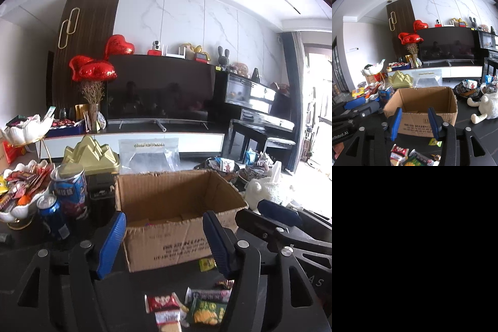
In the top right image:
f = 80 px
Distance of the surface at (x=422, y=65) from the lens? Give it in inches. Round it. 64 in.
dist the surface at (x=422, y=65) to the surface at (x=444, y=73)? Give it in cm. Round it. 51 cm.
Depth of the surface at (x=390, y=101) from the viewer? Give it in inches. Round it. 11 in.
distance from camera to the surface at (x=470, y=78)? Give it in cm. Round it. 121 cm.
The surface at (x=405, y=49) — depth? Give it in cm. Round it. 170 cm.
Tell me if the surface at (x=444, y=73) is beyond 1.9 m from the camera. Nope.
